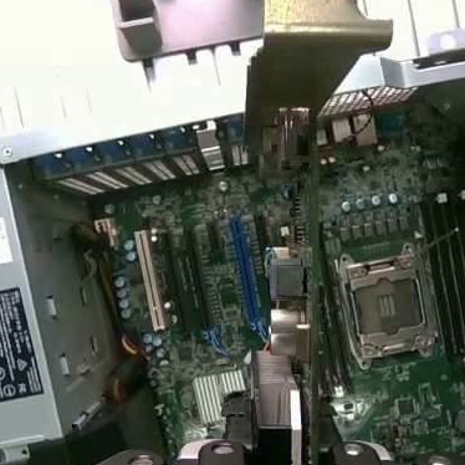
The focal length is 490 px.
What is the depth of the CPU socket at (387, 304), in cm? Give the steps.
Actual span ≈ 8.3 cm
Edges: (379, 260), (396, 353)
Span in the image = √((396 - 379)² + (353 - 260)²) = 95 px
Distance from the camera = focal length × actual span / span in the image = 490 × 8.3 / 95 = 42.8 cm
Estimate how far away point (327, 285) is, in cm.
42.6
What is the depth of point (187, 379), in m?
0.430
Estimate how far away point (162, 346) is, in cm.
42.9
